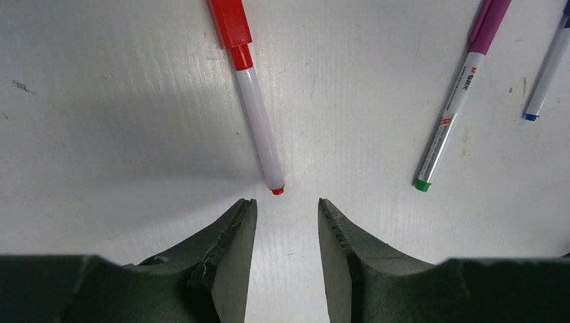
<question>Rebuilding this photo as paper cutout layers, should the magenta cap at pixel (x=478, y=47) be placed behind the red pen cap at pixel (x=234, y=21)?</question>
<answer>yes</answer>
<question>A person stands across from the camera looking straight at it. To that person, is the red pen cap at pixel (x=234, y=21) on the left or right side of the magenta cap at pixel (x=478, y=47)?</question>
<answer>right</answer>
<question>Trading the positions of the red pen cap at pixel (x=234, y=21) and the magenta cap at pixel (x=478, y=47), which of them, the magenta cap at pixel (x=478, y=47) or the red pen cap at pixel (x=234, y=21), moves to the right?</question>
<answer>the red pen cap</answer>
